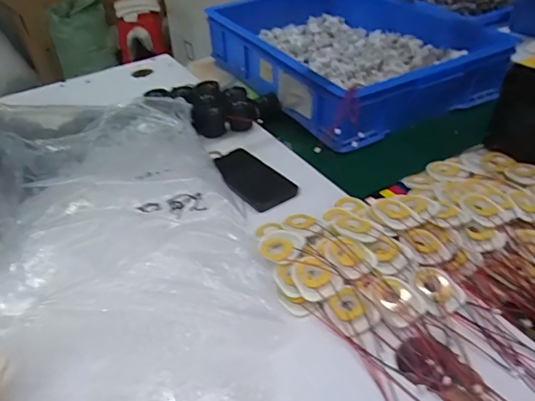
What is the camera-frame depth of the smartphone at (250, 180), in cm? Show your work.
Opposite edges: (218, 157), (283, 203)
Actual size across the line of sight ≈ 13.0 cm
Apparent size = √((283 − 218)² + (203 − 157)²) = 80 px
Focal length ≈ 420 px
Distance = focal length × actual size / apparent size = 420 × 13.0 / 80 = 68.2 cm
